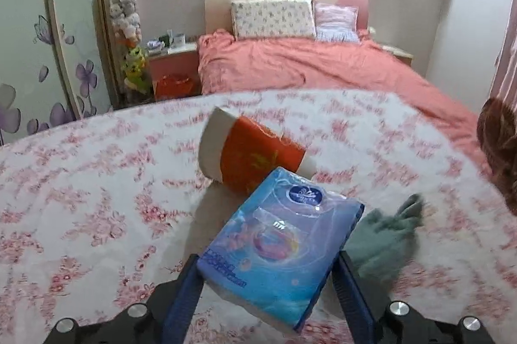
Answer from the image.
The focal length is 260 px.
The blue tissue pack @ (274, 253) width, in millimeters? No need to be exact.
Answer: 50 millimeters.
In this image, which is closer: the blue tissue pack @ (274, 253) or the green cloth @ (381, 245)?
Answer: The blue tissue pack.
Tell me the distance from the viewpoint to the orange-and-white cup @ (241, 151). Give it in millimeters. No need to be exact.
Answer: 161 millimeters.
